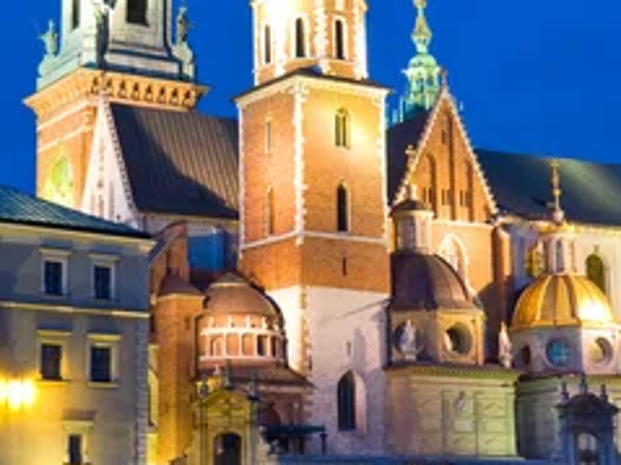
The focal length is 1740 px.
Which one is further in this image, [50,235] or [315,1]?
[315,1]

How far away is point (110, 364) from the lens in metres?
60.0

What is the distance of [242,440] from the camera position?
221 feet

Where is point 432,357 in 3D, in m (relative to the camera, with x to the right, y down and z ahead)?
(5.06, 5.16, 73.12)

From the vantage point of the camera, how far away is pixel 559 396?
7794cm

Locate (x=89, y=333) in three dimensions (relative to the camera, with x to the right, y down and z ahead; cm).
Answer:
(-753, 345, 5945)

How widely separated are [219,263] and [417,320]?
1025 centimetres

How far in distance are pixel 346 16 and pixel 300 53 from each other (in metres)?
2.90

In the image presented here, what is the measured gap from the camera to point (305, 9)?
76523 mm

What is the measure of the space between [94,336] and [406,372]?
17103 mm

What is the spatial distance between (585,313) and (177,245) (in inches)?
762

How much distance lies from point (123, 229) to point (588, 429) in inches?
986

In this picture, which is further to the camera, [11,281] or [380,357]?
[380,357]

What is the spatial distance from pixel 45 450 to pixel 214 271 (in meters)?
21.4

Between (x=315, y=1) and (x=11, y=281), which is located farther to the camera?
(x=315, y=1)

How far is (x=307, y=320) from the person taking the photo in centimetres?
7155

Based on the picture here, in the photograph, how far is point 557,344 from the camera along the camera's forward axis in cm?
8013

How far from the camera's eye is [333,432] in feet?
235

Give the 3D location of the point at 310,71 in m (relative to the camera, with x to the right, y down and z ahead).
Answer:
(0.00, -6.91, 74.65)

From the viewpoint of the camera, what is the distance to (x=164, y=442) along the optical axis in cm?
6968

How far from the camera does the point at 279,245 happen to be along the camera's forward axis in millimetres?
73439
